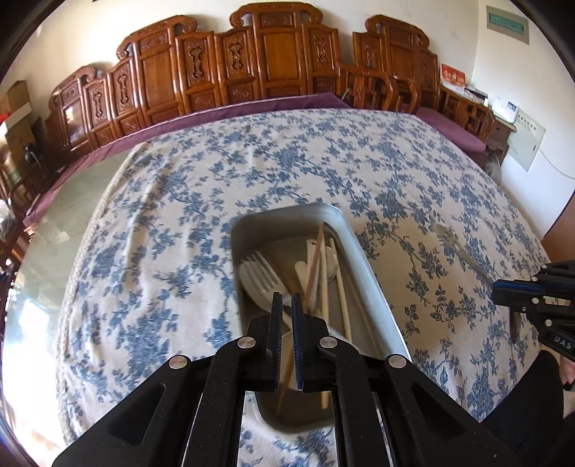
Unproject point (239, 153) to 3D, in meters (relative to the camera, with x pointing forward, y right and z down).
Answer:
(0.421, -0.099, -0.186)

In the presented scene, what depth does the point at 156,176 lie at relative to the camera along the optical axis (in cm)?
39.1

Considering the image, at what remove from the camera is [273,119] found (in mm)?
544

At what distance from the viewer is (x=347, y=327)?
0.204 metres

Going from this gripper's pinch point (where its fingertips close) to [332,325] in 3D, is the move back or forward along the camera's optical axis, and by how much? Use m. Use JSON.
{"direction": "forward", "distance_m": 0.078}

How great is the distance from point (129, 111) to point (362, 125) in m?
1.300

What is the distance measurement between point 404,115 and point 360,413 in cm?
88.2

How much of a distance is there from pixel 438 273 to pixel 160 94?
1.446 metres

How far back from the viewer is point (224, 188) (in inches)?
13.80

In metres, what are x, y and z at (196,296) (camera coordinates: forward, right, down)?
(0.234, -0.103, 0.060)

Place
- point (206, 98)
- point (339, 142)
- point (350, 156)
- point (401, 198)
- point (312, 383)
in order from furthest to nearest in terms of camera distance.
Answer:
point (206, 98) → point (339, 142) → point (350, 156) → point (401, 198) → point (312, 383)

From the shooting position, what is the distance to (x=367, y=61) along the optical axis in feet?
3.103

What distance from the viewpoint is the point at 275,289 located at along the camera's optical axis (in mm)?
215

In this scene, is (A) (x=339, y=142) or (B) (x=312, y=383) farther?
(A) (x=339, y=142)

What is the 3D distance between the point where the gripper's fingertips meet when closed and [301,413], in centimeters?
12.2

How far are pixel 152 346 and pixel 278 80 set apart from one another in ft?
4.283

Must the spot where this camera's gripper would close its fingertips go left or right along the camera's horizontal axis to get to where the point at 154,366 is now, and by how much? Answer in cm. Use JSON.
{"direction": "left", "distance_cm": 14.2}

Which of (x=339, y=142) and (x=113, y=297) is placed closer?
(x=113, y=297)

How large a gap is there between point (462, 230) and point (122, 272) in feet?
1.757

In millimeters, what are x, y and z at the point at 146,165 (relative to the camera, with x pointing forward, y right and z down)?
(434, -344, -193)

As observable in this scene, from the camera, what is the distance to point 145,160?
447mm

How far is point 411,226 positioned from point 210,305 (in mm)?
292

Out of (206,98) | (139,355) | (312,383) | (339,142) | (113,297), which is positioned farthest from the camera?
(206,98)

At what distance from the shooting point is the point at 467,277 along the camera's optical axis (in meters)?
0.231

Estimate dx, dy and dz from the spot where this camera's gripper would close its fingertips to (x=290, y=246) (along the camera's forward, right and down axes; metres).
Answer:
(0.137, 0.004, -0.032)

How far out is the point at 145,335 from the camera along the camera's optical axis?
20.1 centimetres
